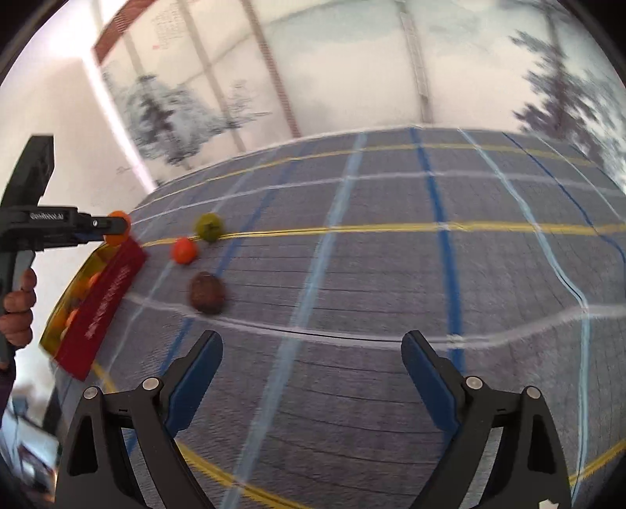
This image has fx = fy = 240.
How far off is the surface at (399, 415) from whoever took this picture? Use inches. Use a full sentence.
The distance between the lens and the surface at (399, 415) is 4.1 in.
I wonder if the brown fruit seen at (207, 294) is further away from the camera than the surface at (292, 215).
no
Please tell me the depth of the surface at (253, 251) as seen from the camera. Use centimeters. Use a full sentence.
The camera sees the surface at (253, 251) at a depth of 24.4 cm.
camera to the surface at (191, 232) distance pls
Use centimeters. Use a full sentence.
The surface at (191, 232) has a depth from the camera of 33.2 cm.
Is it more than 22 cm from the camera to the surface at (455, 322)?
no
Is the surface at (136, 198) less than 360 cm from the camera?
yes
